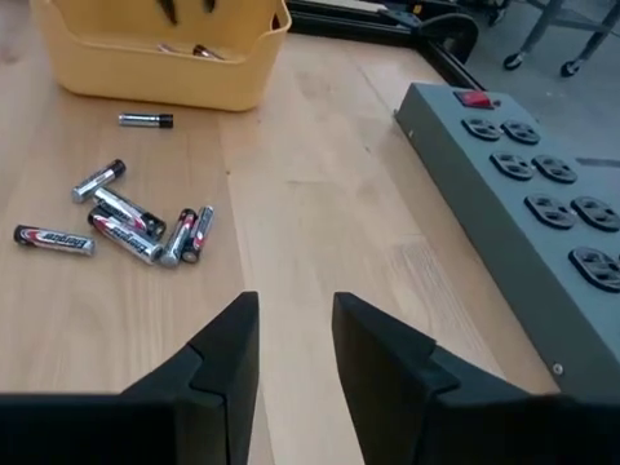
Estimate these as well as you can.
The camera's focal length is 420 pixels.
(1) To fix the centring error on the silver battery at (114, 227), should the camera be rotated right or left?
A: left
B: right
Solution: A
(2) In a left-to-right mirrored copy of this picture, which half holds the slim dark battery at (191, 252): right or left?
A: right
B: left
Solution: A
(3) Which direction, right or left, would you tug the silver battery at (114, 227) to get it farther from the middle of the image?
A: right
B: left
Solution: B
